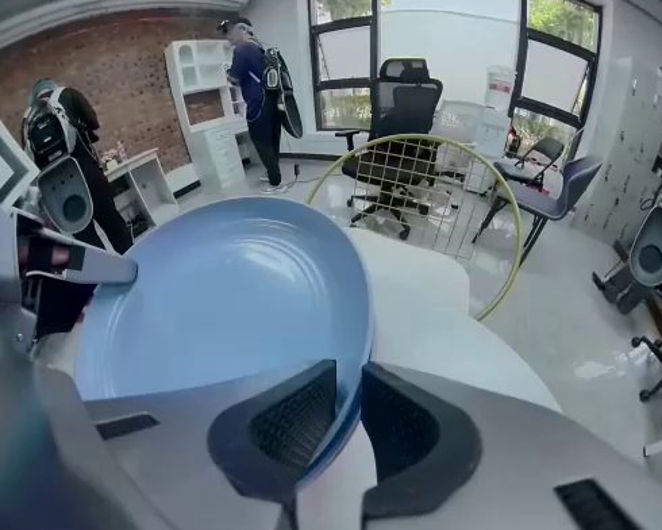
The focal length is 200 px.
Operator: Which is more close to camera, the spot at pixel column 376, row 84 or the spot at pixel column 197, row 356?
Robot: the spot at pixel column 197, row 356
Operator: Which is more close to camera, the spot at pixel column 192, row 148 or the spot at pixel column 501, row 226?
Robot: the spot at pixel column 501, row 226
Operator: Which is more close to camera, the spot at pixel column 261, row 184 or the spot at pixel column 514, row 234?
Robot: the spot at pixel column 514, row 234
